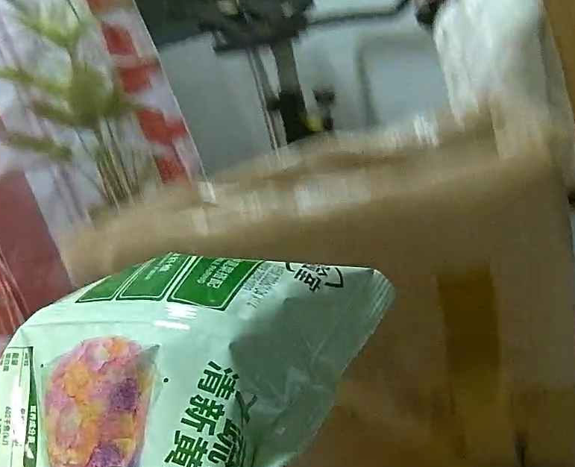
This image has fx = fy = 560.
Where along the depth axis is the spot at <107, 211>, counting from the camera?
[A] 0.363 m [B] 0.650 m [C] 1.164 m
C
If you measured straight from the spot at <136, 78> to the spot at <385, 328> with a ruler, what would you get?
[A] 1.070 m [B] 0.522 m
A
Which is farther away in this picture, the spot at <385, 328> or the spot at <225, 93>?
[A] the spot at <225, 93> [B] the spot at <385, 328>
A
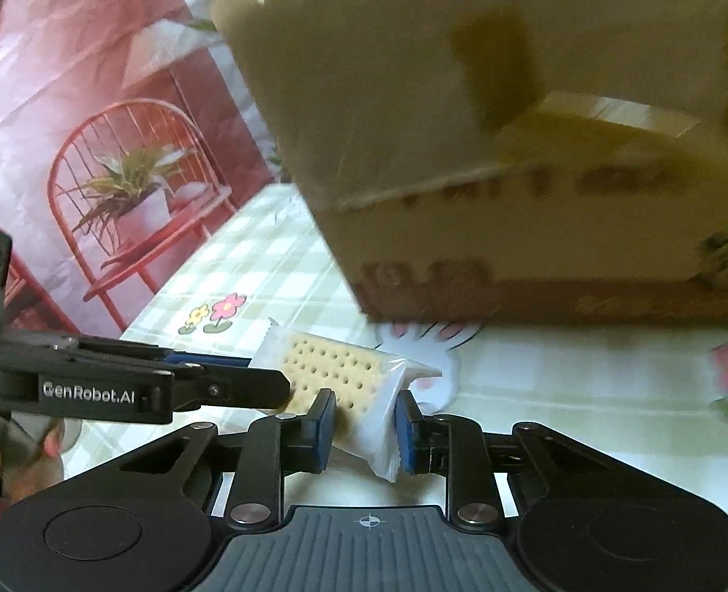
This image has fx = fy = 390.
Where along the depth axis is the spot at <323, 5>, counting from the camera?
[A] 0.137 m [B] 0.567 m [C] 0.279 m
A
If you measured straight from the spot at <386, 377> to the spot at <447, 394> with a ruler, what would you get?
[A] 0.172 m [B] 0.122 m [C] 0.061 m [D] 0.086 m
D
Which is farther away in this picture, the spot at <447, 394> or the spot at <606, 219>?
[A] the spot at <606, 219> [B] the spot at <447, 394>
B
